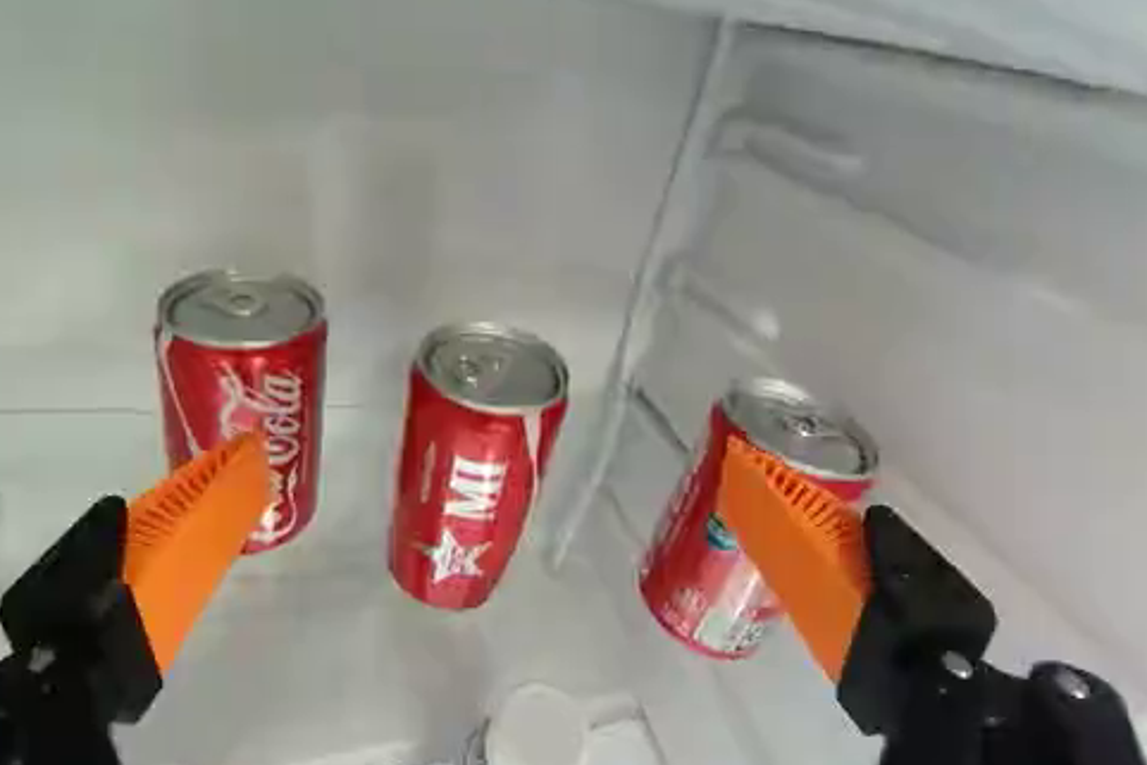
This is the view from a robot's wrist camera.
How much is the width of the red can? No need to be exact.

5 cm

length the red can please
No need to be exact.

11 cm

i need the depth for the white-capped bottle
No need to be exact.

22 cm

